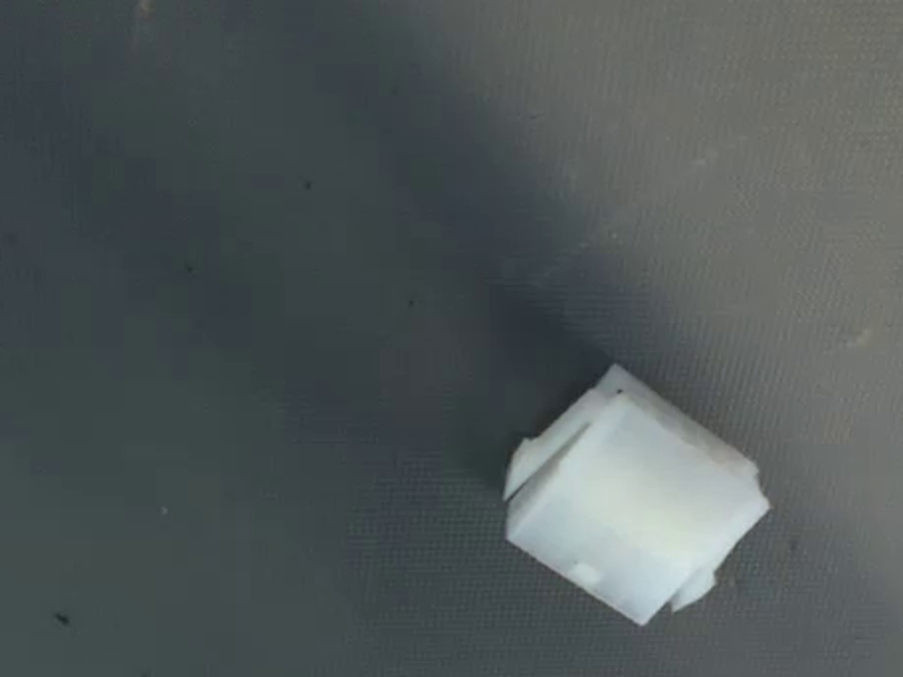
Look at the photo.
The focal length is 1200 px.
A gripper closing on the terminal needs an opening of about 0.028 m.
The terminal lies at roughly 0.146 m from the camera.
